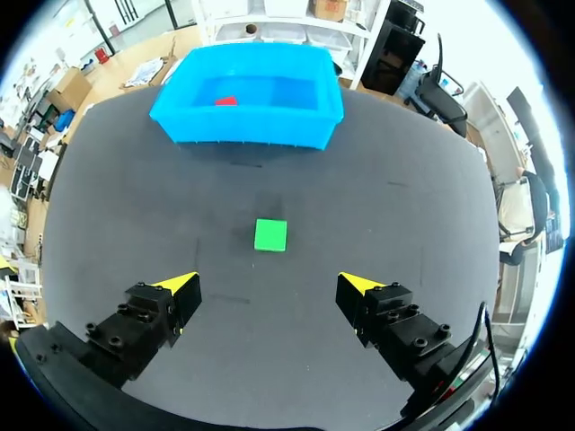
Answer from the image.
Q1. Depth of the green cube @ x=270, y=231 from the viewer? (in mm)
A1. 178

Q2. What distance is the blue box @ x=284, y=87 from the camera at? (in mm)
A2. 262

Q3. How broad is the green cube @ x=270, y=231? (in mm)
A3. 29

